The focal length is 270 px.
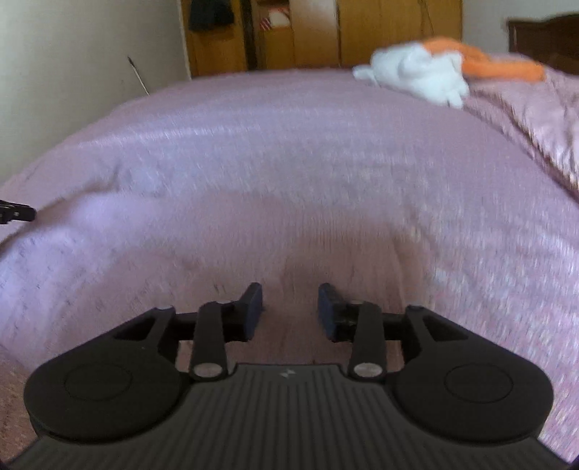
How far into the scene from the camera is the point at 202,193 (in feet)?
1.033

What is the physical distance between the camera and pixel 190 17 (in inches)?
90.56

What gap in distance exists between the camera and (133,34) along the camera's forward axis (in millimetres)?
1855

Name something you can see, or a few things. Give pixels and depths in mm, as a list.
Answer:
- pale pink ribbed knit garment (253, 246): 228 mm

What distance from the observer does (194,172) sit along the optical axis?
367 millimetres

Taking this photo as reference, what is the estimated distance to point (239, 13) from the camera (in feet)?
7.425

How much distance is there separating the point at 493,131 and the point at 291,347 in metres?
0.668

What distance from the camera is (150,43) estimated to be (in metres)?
2.117

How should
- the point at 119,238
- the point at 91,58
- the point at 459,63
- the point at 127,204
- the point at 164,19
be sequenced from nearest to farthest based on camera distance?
the point at 119,238
the point at 127,204
the point at 459,63
the point at 91,58
the point at 164,19

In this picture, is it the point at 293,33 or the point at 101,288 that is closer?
the point at 101,288

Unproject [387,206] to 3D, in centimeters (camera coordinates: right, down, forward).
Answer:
(10.3, -2.7, 27.3)

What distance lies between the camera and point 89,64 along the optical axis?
1509 mm

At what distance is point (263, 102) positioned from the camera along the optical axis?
65.2 cm

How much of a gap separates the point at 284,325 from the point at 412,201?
0.658 feet

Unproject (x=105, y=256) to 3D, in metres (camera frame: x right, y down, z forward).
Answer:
(-0.188, 0.025, 0.228)

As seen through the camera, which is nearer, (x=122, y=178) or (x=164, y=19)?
(x=122, y=178)

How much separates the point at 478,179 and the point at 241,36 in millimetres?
3115

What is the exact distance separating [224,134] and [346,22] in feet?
7.958
